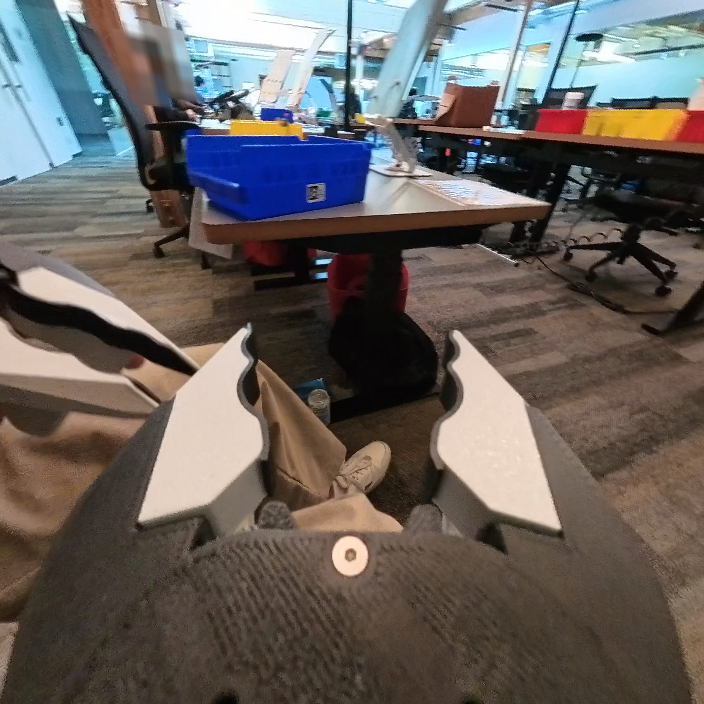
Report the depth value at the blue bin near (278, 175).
0.477 meters.
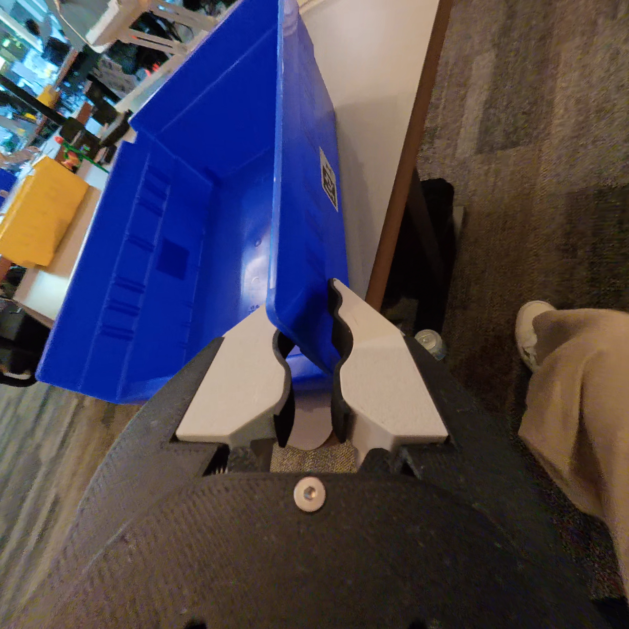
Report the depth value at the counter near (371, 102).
0.245 meters.
